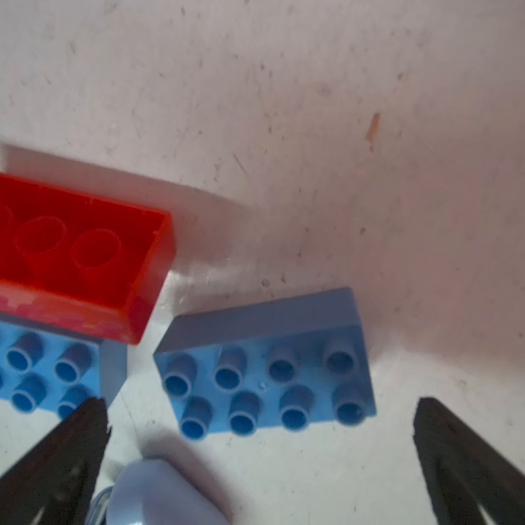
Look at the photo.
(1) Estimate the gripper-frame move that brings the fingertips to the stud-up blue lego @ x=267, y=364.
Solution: right by 5 millimetres, up by 12 millimetres, forward by 7 millimetres
